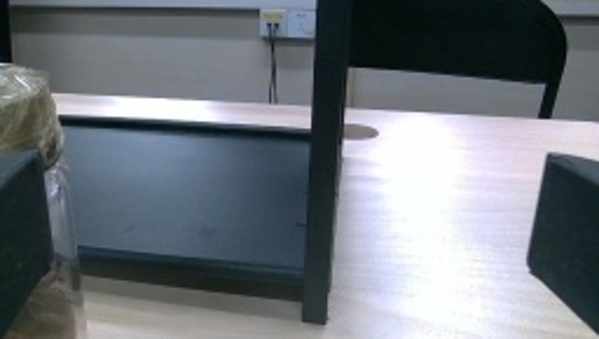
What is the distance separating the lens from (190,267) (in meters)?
0.261

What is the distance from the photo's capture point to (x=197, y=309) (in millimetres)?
260

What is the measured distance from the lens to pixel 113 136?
17.86 inches

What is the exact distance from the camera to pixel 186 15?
1.662 metres

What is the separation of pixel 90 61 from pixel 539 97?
148.9 cm

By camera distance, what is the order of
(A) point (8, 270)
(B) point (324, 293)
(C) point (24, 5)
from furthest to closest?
1. (C) point (24, 5)
2. (B) point (324, 293)
3. (A) point (8, 270)

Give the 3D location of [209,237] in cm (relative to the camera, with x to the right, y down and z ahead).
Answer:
(-5.2, 3.9, 29.3)

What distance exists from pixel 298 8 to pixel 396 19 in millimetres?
640

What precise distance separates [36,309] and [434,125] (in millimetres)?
503

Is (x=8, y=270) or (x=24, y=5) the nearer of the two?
(x=8, y=270)

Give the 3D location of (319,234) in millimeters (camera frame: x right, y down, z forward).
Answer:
(8, 30, 243)

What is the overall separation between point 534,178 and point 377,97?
1262mm

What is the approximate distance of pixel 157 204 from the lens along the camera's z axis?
0.332 m

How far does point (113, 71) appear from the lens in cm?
175.2

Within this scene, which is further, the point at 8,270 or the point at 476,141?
the point at 476,141

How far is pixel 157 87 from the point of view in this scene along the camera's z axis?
1754mm

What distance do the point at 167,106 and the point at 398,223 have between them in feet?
1.245

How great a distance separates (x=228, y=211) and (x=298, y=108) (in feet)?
1.034

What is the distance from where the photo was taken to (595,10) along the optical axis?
4.979 ft

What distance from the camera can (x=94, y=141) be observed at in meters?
0.436

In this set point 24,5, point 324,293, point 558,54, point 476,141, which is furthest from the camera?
point 24,5

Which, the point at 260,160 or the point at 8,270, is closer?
the point at 8,270

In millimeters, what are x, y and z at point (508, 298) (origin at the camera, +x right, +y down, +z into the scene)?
(109, 67, 286)
